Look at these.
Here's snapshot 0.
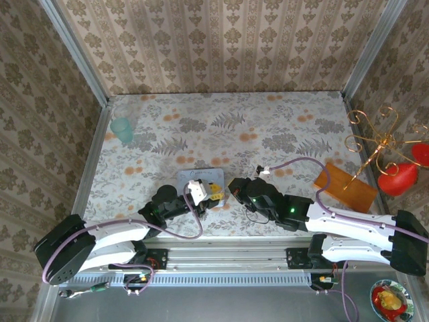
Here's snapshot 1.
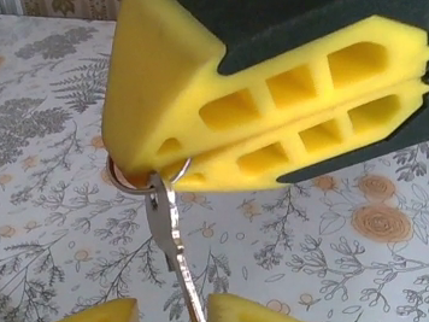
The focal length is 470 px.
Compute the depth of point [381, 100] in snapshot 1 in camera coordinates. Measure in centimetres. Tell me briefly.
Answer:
Estimated at 9.4 centimetres.
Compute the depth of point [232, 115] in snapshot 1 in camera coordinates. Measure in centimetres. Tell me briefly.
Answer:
Its depth is about 8.8 centimetres.
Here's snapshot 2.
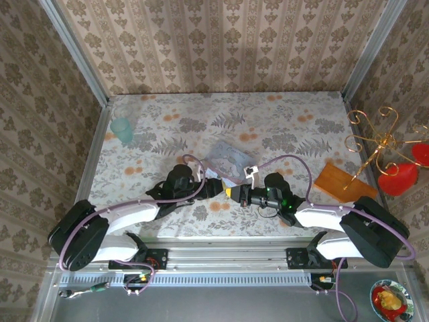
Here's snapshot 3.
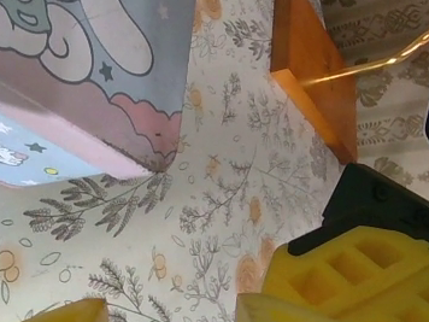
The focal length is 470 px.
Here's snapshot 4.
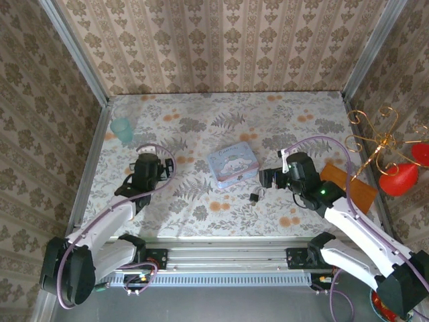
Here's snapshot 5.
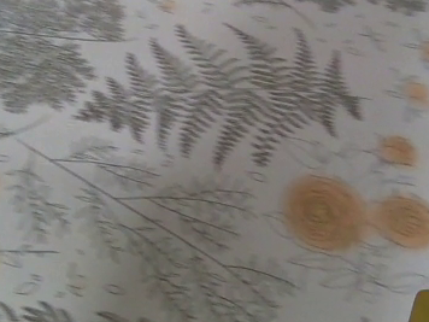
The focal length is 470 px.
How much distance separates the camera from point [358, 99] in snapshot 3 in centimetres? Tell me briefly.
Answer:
Point [358, 99] in snapshot 3 sits about 67.8 centimetres away.
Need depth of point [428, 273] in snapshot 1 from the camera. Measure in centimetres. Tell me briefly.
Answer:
The depth is 30.5 centimetres.
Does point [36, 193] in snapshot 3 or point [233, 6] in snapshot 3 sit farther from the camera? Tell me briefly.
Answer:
Point [233, 6] in snapshot 3 is the more distant one.
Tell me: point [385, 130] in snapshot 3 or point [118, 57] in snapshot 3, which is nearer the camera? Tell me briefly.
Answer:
Point [118, 57] in snapshot 3, it seems.
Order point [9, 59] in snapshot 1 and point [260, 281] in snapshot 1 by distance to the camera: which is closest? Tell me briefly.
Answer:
Point [260, 281] in snapshot 1.
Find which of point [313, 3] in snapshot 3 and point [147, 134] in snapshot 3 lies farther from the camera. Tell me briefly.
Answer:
Point [313, 3] in snapshot 3 is farther.
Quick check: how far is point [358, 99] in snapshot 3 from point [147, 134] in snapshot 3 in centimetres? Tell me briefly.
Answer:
It's about 58.0 centimetres.
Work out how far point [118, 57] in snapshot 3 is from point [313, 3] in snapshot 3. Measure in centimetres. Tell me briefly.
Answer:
Around 50.3 centimetres, point to point.
